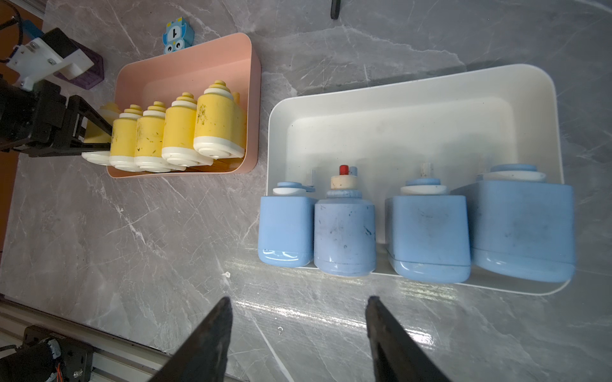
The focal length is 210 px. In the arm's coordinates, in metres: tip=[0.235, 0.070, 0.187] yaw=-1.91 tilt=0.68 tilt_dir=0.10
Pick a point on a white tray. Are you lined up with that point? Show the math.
White tray: pixel (455, 121)
Going straight down, the gripper lands at: (334, 267)
Error right in the picture ≈ 0.122 m
Error up in the picture ≈ 0.139 m
Picture right, in the arm's axes = (cos(yaw), sin(yaw)) = (cos(-1.91), sin(-1.91)) = (-0.333, -0.943)
Picture up, in the arm's axes = (-sin(yaw), cos(yaw)) = (0.943, -0.333)
Move = error right * picture right + error up * picture up = 0.122 * (-0.333, -0.943) + 0.139 * (0.943, -0.333) = (0.090, -0.161) m
Goal = tip + move = (0.235, 0.070) + (0.090, -0.161) = (0.325, -0.091) m
Length of the move = sqrt(0.090^2 + (-0.161)^2) = 0.184 m
Lined up (within 0.02 m)? 0.184 >= 0.02, so no
